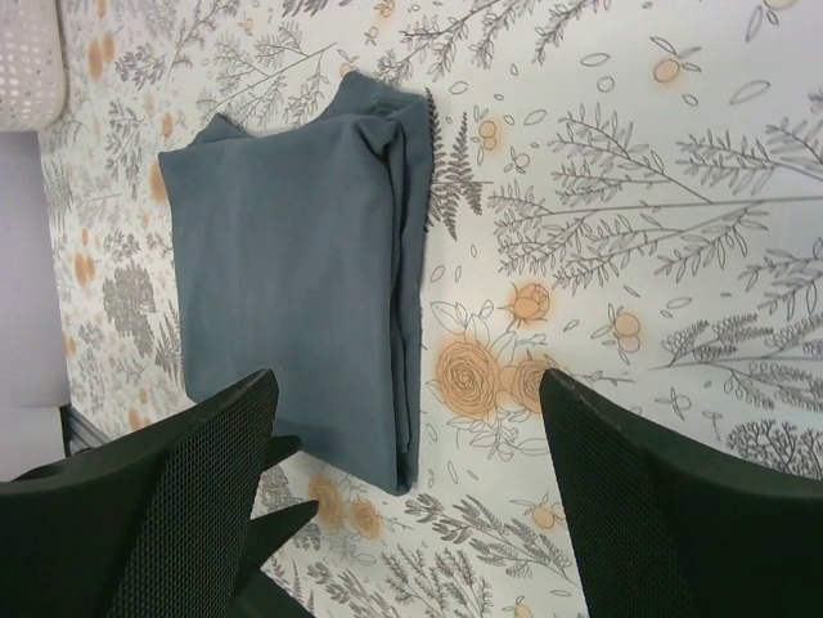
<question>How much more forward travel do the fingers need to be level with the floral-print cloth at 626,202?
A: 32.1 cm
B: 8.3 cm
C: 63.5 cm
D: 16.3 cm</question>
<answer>B</answer>
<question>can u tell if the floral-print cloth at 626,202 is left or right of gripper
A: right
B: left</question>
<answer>A</answer>
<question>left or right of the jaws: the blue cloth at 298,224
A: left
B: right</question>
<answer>A</answer>
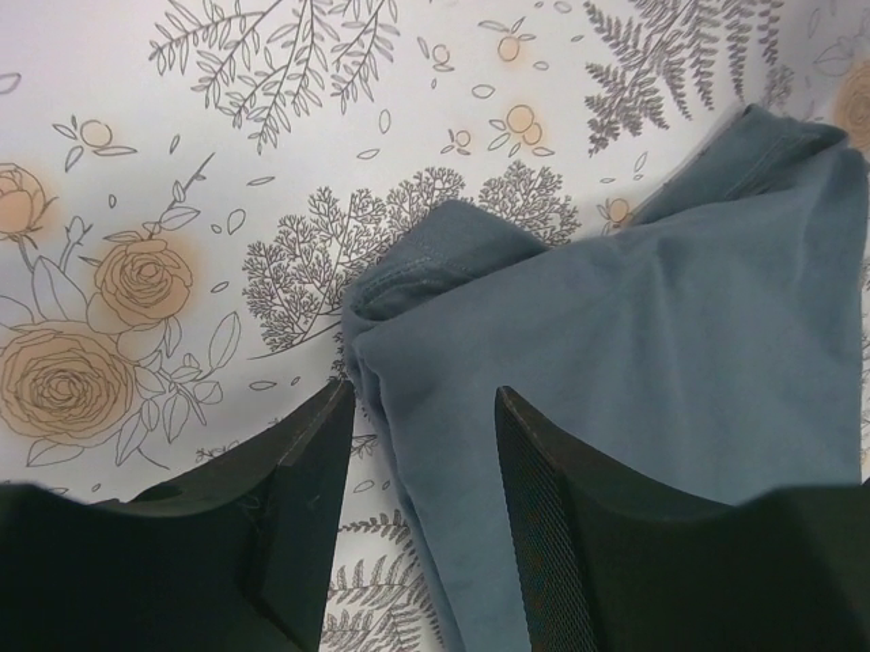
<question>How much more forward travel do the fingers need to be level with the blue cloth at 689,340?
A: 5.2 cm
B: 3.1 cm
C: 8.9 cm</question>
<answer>A</answer>
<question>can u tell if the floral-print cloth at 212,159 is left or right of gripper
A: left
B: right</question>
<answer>A</answer>
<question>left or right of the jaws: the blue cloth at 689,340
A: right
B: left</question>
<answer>A</answer>
